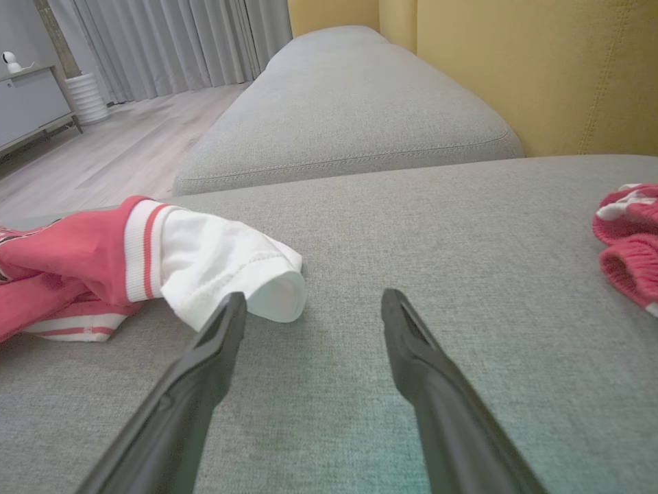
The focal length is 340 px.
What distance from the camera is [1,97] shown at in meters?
1.870

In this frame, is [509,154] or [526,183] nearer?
[526,183]

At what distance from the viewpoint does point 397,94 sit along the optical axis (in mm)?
623

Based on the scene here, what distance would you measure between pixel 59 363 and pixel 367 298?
16.9 cm

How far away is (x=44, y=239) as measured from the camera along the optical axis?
0.170 m

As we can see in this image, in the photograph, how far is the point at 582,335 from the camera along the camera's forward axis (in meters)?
0.155

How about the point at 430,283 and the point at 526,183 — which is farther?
the point at 526,183

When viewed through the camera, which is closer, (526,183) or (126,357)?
(126,357)

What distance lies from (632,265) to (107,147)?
2.492 m

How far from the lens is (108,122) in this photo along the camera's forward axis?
8.750 feet

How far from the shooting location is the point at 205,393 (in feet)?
0.242

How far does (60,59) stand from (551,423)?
3586 millimetres

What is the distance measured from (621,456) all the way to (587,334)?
5.5 centimetres

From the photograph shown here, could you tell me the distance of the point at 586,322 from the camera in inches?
6.33

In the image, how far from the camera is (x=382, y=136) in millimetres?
499

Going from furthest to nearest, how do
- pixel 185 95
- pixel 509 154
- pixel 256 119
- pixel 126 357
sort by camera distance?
pixel 185 95, pixel 256 119, pixel 509 154, pixel 126 357

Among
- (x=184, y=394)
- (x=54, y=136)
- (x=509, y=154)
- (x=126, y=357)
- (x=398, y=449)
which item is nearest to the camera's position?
(x=184, y=394)

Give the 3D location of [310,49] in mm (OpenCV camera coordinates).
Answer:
(-71, -723, 1298)

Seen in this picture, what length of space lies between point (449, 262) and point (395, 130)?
34.9 cm

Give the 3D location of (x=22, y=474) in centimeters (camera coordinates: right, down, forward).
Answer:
(-12.8, 9.5, 12.2)

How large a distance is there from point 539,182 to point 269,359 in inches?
9.56

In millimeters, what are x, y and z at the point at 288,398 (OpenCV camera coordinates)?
(-17, 65, 140)

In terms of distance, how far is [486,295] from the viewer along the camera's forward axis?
0.179 m
